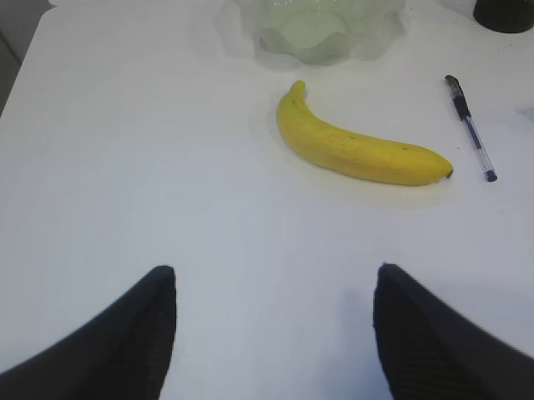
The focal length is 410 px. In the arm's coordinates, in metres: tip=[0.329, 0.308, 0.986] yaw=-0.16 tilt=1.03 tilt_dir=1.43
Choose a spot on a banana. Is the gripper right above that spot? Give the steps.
Banana: pixel (358, 146)
Where the gripper would land: below the image
Offset right in the image: about 0.076 m
Offset up in the image: about 0.220 m
Image right, in the arm's axes = (cos(yaw), sin(yaw)) = (cos(-0.16), sin(-0.16)) = (0.987, -0.159)
Image up, in the arm's axes = (-sin(yaw), cos(yaw)) = (0.159, 0.987)
Move = offset right * image right + offset up * image up = 0.076 * (0.987, -0.159) + 0.220 * (0.159, 0.987) = (0.110, 0.205) m
Target = tip + move = (0.329, 0.308) + (0.110, 0.205) = (0.439, 0.513) m
Distance to move = sqrt(0.110^2 + 0.205^2) = 0.233 m
Lined up (within 0.02 m)? 0.233 >= 0.02, so no
